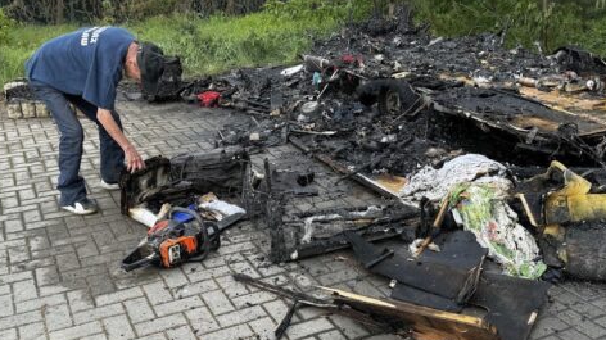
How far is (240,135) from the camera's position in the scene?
24.4ft

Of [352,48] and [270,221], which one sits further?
[352,48]

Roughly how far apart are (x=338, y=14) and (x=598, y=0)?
4.98 meters

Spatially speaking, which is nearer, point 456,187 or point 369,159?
point 456,187

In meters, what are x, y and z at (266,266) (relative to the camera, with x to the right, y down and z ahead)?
(-0.27, 0.70, 4.42)

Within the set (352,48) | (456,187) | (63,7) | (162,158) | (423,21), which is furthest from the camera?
(63,7)

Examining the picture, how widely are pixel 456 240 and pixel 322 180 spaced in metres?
2.01

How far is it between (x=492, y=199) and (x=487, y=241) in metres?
0.35

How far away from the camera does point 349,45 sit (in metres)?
9.88

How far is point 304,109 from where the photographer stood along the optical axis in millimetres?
8029

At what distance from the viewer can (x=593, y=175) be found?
16.4 ft

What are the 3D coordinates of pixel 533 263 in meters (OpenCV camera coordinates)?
(1.60, 0.65, 4.18)

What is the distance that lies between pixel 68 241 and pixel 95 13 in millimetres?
12411

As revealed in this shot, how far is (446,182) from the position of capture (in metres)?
5.06

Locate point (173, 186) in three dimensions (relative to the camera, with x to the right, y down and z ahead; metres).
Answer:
(-1.14, 0.15, 5.36)

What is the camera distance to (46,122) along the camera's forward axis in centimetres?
846

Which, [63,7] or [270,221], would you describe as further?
[63,7]

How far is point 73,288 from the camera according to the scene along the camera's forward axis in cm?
420

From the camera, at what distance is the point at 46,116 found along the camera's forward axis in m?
8.69

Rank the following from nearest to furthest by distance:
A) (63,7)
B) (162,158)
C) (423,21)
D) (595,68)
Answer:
(162,158)
(595,68)
(423,21)
(63,7)

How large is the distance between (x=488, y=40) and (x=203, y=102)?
4.57 m

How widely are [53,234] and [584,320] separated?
13.2 feet

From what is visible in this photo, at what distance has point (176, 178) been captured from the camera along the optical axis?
5.47 m
